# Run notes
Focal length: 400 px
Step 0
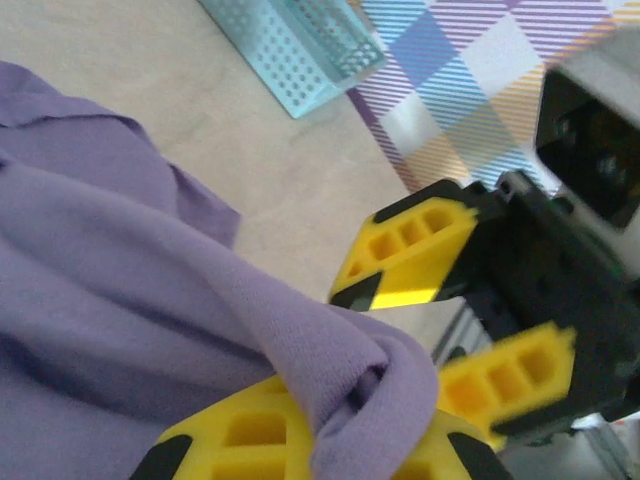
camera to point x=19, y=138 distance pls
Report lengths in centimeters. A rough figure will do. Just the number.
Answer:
29
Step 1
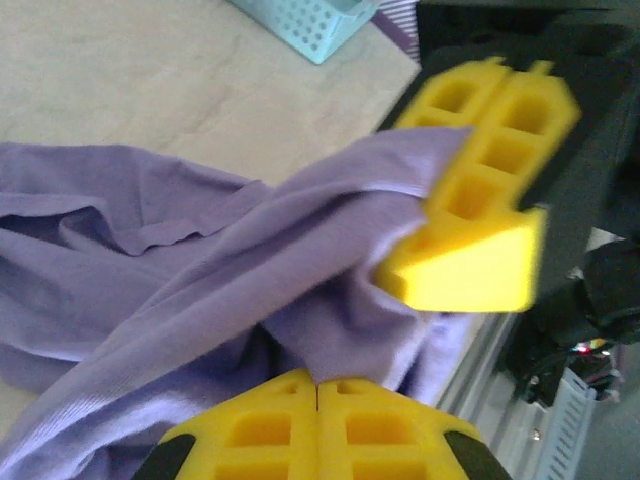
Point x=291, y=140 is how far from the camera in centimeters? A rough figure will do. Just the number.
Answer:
46
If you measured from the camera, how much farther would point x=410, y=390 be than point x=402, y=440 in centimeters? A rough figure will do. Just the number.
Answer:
6
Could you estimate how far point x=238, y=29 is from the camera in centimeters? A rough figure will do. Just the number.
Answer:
51
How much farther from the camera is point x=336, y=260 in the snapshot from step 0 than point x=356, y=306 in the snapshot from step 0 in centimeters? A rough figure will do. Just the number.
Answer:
33
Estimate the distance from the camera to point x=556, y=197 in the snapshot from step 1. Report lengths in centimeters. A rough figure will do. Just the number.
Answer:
8
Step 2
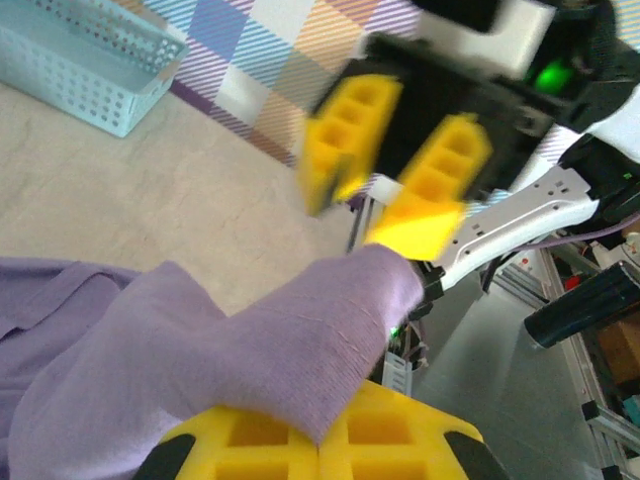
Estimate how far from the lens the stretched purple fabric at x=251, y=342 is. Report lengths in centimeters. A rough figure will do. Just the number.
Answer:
7
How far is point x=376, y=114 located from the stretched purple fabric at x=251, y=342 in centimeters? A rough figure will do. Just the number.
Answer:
12
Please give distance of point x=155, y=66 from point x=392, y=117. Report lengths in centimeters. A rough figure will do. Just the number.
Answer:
62
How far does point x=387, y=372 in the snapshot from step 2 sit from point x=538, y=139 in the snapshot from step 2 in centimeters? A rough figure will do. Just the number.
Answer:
42
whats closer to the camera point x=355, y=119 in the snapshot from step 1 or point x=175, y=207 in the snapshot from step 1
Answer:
point x=175, y=207 in the snapshot from step 1
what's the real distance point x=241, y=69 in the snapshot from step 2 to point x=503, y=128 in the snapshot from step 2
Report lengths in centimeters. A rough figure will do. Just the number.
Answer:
66
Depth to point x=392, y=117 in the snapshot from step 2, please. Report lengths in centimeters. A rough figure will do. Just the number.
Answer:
19
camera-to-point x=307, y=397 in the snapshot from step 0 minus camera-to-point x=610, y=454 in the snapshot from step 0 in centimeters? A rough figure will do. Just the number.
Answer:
-70
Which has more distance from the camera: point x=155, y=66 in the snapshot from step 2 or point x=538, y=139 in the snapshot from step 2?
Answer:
point x=155, y=66 in the snapshot from step 2
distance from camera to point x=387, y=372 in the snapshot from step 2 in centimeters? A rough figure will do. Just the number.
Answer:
54
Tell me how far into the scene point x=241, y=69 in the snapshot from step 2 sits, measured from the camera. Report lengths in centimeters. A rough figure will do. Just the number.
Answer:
72
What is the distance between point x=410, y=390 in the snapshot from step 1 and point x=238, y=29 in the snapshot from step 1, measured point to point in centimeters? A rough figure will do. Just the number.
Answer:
52
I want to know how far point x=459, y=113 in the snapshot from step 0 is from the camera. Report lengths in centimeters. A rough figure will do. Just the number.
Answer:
67
